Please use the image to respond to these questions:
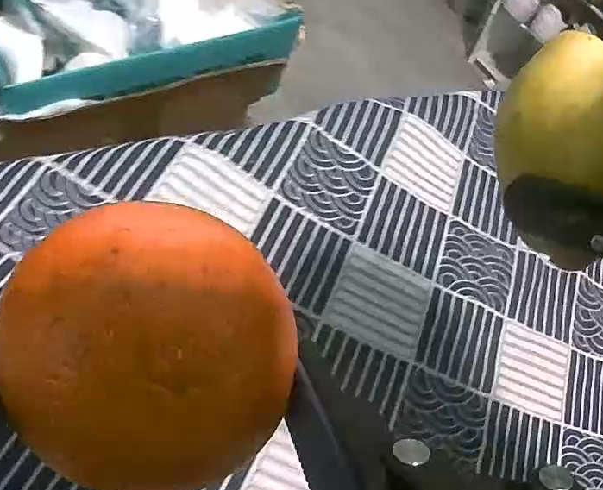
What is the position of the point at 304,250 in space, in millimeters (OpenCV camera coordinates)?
(2, 4, 392)

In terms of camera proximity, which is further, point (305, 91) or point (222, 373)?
point (305, 91)

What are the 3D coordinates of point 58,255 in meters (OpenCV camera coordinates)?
(-0.042, 0.002, 0.086)

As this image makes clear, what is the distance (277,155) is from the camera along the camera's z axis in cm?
40.6

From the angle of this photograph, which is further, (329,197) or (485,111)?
(485,111)

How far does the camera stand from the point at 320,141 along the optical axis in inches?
16.76

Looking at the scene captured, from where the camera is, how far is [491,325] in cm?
41.1

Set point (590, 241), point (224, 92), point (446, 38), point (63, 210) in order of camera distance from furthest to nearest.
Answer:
point (446, 38) → point (224, 92) → point (63, 210) → point (590, 241)

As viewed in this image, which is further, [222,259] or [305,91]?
[305,91]

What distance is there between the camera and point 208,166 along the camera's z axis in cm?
37.8

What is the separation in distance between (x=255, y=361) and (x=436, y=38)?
56.69 inches

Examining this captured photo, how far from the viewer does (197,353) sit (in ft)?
0.28

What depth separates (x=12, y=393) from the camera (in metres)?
0.08

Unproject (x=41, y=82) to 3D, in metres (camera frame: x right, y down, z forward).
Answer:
(-0.228, -0.147, 0.417)

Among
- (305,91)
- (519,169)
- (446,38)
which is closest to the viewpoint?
(519,169)

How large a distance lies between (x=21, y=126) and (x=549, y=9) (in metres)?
1.14

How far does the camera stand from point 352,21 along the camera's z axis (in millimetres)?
1275

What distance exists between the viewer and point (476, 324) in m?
0.41

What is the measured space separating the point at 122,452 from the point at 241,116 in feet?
1.97

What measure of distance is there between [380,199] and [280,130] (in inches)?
3.96

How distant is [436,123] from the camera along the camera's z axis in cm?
48.5

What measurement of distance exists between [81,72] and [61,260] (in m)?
0.42

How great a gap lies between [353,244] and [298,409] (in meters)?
0.31
